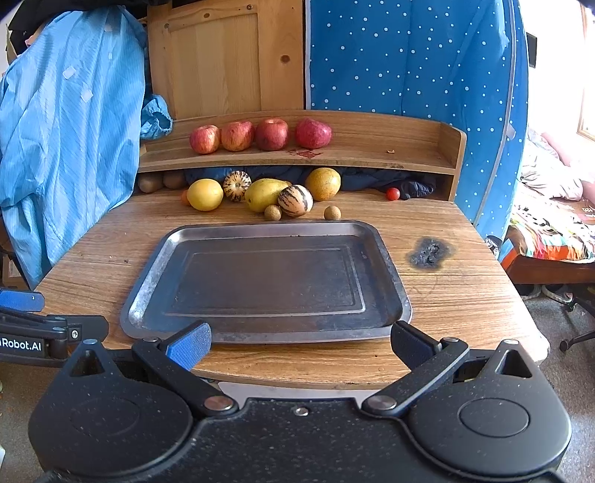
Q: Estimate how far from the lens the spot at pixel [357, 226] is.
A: I'd estimate 38.1 centimetres.
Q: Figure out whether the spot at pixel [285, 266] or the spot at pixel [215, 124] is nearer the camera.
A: The closer one is the spot at pixel [285, 266].
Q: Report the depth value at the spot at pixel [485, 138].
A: Looks like 44.2 centimetres.
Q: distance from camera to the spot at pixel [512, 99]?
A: Estimated at 36.5 centimetres.
